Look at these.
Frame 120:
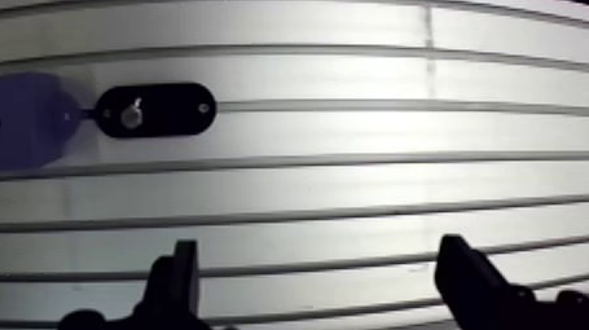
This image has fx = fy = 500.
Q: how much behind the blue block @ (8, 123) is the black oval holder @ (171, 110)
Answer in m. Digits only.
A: 0.079
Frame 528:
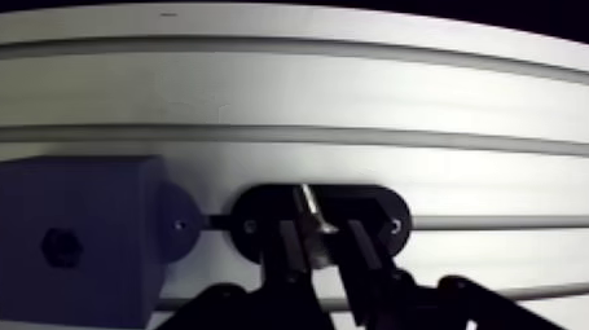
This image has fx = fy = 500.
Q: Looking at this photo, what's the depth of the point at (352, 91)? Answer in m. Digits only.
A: 0.282
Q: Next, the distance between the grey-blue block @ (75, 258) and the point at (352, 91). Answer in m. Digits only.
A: 0.174
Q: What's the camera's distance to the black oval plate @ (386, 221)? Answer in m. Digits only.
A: 0.276
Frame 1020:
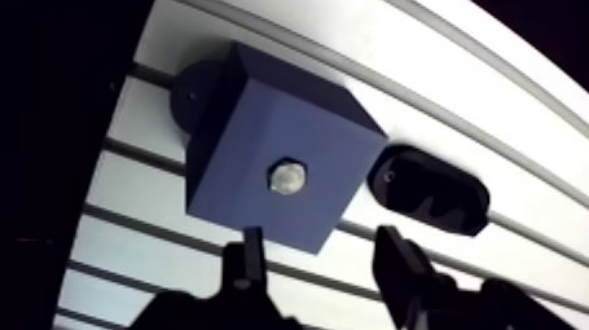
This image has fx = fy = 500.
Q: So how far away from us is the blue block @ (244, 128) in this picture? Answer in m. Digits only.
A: 0.221
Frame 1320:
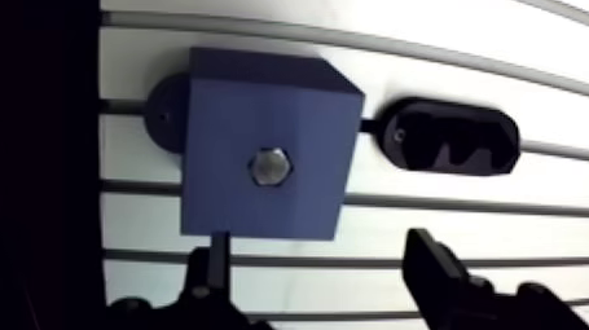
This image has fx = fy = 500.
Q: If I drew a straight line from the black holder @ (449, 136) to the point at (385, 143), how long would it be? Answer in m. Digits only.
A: 0.040
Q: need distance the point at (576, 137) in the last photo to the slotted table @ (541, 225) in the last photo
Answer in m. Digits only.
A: 0.077
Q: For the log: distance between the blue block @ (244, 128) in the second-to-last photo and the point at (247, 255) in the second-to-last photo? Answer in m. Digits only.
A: 0.082
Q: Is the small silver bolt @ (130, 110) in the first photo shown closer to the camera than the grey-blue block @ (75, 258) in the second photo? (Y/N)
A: N
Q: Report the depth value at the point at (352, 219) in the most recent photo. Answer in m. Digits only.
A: 0.324
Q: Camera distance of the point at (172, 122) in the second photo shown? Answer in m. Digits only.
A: 0.269
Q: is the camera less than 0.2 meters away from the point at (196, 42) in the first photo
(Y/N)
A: N
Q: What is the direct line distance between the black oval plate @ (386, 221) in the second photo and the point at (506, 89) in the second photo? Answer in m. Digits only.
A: 0.118
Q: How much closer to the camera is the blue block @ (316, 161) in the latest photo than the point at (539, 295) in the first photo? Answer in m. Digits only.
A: 0.301
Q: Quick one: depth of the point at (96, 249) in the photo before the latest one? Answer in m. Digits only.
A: 0.318
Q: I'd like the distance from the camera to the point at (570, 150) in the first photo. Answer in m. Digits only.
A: 0.503
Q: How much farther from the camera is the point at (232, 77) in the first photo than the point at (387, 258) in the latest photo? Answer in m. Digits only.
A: 0.083
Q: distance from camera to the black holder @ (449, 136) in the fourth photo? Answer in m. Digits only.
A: 0.276
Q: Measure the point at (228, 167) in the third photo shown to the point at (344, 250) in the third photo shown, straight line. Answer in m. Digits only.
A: 0.156
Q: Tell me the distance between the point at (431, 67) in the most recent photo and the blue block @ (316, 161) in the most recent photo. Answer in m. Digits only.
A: 0.115
